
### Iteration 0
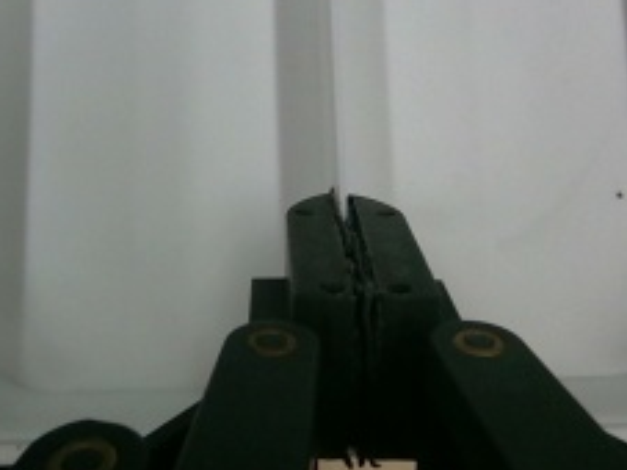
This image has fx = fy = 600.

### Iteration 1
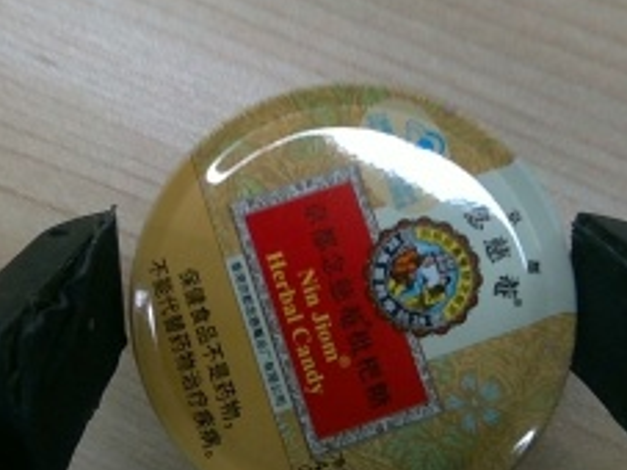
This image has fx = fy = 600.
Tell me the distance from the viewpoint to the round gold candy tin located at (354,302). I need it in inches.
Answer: 3.1 inches
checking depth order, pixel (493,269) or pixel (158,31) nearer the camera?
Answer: Pixel (493,269)
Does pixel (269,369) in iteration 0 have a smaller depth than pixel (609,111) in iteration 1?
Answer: Yes
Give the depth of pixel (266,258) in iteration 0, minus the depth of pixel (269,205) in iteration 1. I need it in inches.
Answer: 6.3 inches
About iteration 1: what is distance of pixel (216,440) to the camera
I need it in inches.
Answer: 3.0 inches
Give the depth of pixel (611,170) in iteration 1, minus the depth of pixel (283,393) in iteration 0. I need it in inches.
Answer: 2.2 inches
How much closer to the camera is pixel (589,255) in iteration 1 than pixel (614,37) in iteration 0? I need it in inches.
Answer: 6.4 inches
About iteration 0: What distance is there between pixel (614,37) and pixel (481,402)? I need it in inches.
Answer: 9.2 inches
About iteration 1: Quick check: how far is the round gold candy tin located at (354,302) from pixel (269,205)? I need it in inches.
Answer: 0.7 inches
